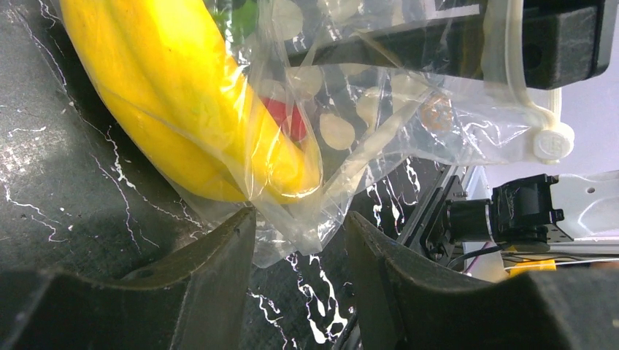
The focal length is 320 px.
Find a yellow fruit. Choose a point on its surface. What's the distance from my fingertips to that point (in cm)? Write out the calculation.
Where the fingertips would meet: pixel (298, 215), depth ≈ 14.9 cm
Yellow fruit: pixel (179, 98), depth ≈ 12.8 cm
Forward = object depth − fingertip depth = 12.8 − 14.9 = -2.1 cm
Right of the fingertips ≈ -4.8 cm
Down from the fingertips ≈ -5.0 cm
Straight-line distance = √(forward² + right² + down²) = √((-2.1)² + (-4.8)² + (-5.0)²) = 7.2 cm
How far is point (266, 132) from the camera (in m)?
0.147
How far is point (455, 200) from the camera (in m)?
0.479
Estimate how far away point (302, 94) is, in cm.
16.9
